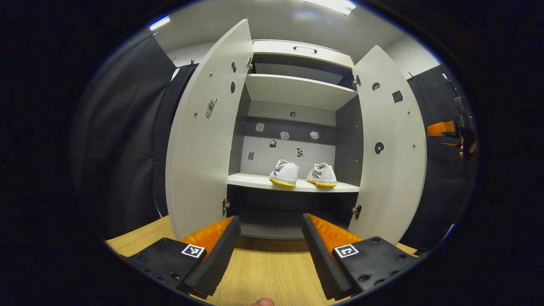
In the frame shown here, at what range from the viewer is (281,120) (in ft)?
2.30

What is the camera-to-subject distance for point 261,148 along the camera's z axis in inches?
27.64

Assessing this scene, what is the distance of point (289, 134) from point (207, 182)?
0.53 metres

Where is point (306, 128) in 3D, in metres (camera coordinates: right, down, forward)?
(0.186, -0.166, 0.700)

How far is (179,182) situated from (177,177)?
13mm

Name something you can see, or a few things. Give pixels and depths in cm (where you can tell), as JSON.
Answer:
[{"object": "cabinet shelf", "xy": [255, 181], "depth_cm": 44.4}, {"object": "floor", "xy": [263, 272]}]

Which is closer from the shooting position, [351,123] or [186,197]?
[186,197]

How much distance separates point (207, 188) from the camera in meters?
0.26

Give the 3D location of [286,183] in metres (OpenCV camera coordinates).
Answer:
(0.042, 0.091, 0.374)

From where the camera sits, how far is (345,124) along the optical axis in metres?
0.58

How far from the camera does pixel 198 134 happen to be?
213 mm

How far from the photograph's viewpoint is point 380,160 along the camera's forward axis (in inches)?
12.47

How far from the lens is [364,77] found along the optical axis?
14.02 inches

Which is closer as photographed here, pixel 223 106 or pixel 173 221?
pixel 173 221

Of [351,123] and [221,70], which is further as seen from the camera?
[351,123]

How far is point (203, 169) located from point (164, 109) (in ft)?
3.11

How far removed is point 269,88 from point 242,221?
67.7cm

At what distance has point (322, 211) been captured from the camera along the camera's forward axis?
63.6cm
